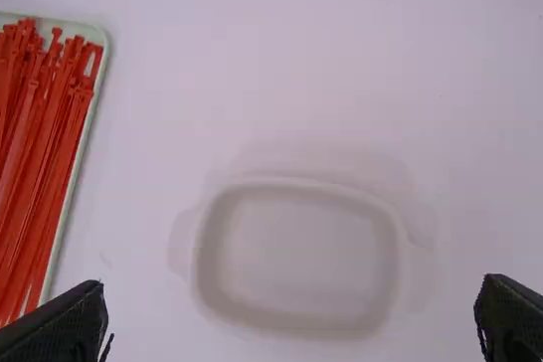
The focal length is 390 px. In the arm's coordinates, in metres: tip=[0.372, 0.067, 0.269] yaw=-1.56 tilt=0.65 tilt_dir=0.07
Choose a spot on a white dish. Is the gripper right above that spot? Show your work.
White dish: at (304, 257)
Where the gripper would land: (309, 249)
Gap right in the picture ≈ -0.004 m
Gap up in the picture ≈ -0.007 m
Picture right, in the arm's axes = (cos(yaw), sin(yaw)) = (cos(-1.56), sin(-1.56)) = (0.011, -1.000)
Picture up, in the arm's axes = (-sin(yaw), cos(yaw)) = (1.000, 0.011)
Move = gap right × picture right + gap up × picture up = -0.004 × (0.011, -1.000) + (-0.007) × (1.000, 0.011) = (-0.007, 0.004) m
Goal = tip + move = (0.372, 0.067) + (-0.007, 0.004) = (0.365, 0.071) m
Distance to move = √((-0.007)² + 0.004²) = 0.008 m
Lined up (within 0.02 m)? 0.008 < 0.02, so yes
